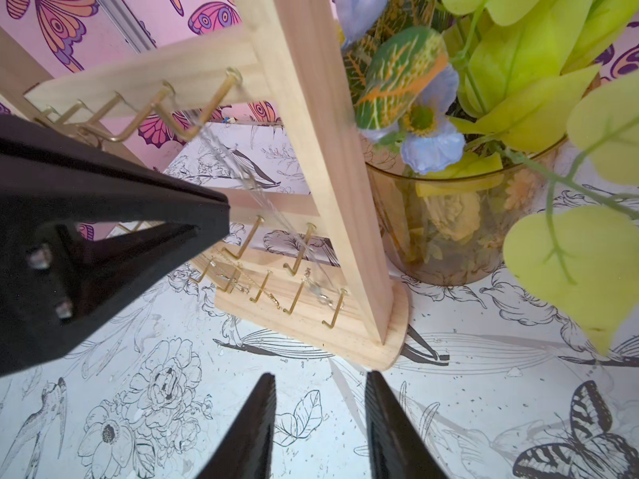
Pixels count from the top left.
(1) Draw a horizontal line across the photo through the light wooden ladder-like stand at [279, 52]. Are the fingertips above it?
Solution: no
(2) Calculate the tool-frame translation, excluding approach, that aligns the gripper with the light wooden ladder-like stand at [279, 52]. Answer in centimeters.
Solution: 1.2 centimeters left, 9.7 centimeters up
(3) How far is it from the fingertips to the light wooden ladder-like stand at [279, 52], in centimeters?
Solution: 10.2 centimeters
